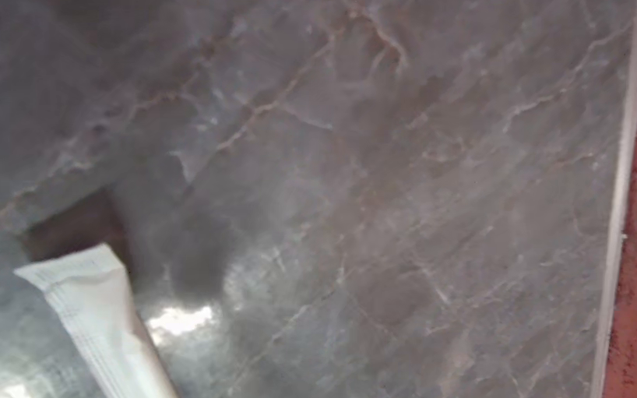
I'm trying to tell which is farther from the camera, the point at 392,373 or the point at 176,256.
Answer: The point at 392,373
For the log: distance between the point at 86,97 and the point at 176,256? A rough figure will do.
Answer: Roughly 0.03 m
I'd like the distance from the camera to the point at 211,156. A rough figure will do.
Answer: Roughly 0.10 m
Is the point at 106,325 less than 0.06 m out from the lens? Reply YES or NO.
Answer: NO
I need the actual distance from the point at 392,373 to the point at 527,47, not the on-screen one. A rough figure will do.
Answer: Roughly 0.09 m
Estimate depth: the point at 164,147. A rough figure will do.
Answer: Roughly 0.10 m
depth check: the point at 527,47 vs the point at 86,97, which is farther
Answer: The point at 527,47
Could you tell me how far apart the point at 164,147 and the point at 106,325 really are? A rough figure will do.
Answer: Roughly 0.03 m
